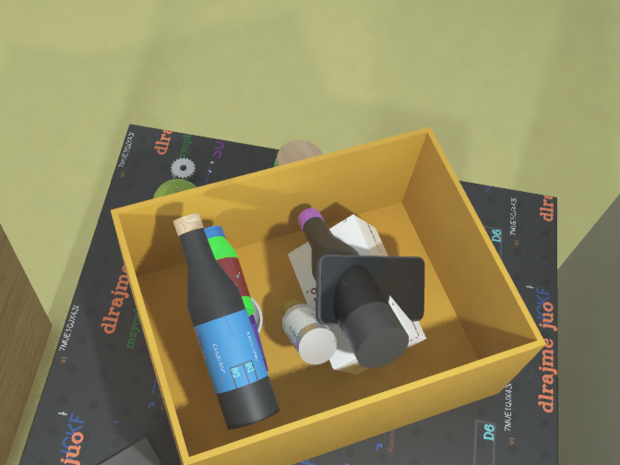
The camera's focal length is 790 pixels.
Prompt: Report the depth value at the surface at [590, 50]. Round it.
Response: 2.60 m.

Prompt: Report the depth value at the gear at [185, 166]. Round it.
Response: 1.12 m.

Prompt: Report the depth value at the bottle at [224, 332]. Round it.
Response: 0.83 m.

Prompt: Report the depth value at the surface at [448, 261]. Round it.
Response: 1.03 m.

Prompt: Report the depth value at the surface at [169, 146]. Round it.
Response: 1.14 m.

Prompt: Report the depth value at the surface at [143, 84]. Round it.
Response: 2.37 m.

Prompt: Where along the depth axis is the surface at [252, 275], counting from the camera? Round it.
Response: 1.05 m.

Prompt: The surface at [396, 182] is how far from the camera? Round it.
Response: 1.07 m.

